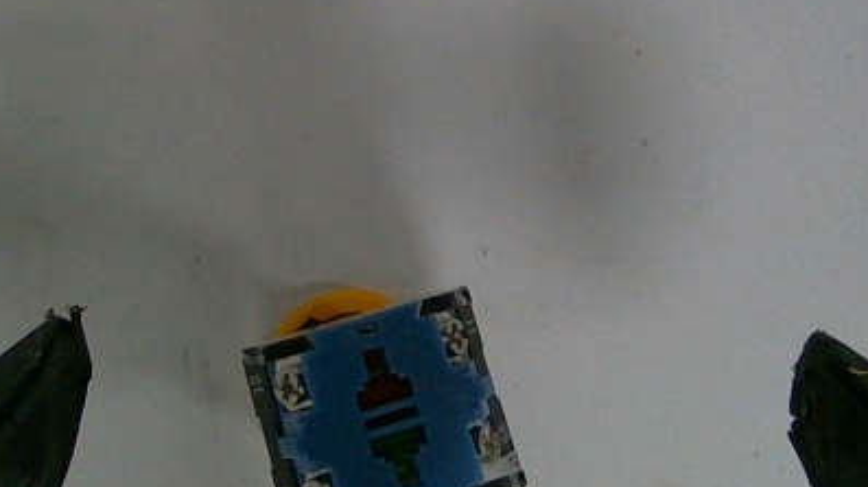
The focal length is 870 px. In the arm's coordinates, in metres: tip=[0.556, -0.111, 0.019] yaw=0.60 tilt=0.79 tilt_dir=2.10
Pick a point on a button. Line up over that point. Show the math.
Button: pixel (385, 418)
Spot straight below the gripper: (399, 332)
Error right in the image ≈ -0.001 m
Error up in the image ≈ -0.012 m
Image right, in the arm's axes = (cos(yaw), sin(yaw)) = (cos(0.60), sin(0.60)) = (0.825, 0.565)
Image up, in the arm's axes = (-sin(yaw), cos(yaw)) = (-0.565, 0.825)
Move = error right × image right + error up × image up = -0.001 × (0.825, 0.565) + (-0.012) × (-0.565, 0.825) = (0.006, -0.010) m
Target = tip + move = (0.556, -0.111) + (0.006, -0.010) = (0.562, -0.121) m
Distance to move = √(0.006² + (-0.010)²) = 0.012 m
Lined up before moving (within 0.02 m)? 0.012 < 0.02, so yes
